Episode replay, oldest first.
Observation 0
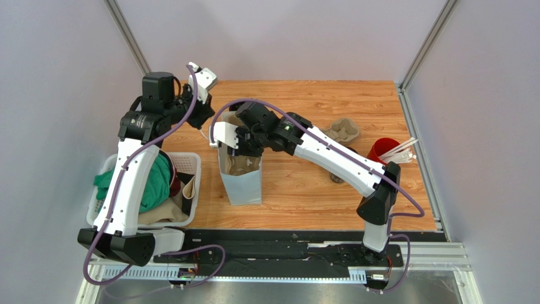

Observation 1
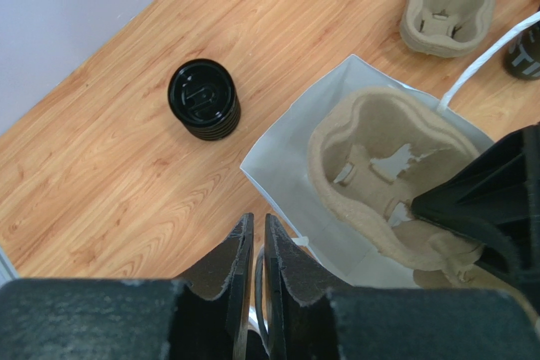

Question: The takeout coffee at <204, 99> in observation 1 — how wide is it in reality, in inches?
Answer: approximately 3.5 inches

